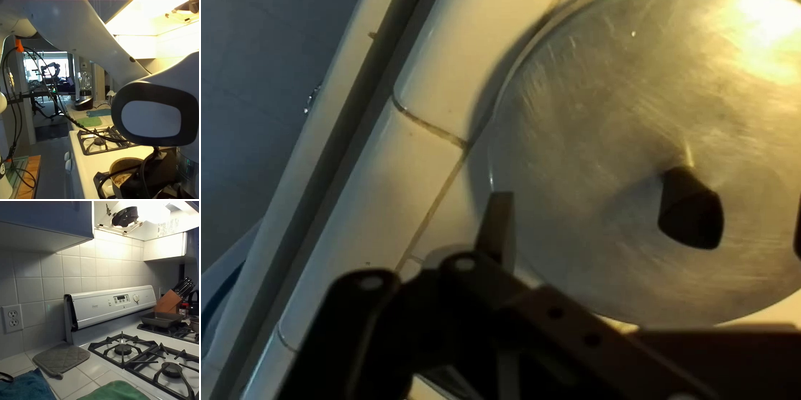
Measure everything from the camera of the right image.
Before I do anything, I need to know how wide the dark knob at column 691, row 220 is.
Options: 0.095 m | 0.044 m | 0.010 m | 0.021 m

0.021 m

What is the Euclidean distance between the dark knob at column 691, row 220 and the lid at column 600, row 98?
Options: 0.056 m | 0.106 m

0.056 m

